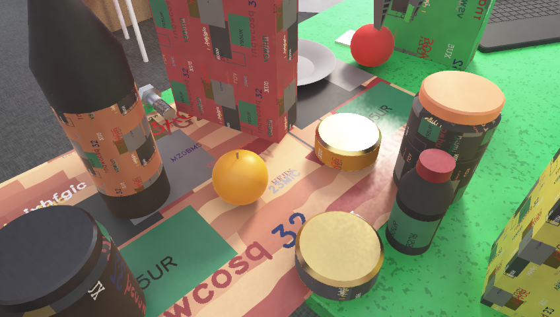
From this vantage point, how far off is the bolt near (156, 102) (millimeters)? 543 millimetres
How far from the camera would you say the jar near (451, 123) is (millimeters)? 342 millimetres
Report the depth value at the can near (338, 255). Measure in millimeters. 339 millimetres
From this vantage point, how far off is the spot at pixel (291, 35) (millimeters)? 433 millimetres
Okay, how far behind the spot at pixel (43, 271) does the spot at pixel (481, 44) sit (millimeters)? 444 millimetres
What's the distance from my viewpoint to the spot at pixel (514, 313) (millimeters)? 325 millimetres
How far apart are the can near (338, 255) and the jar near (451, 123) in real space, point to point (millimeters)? 163 millimetres
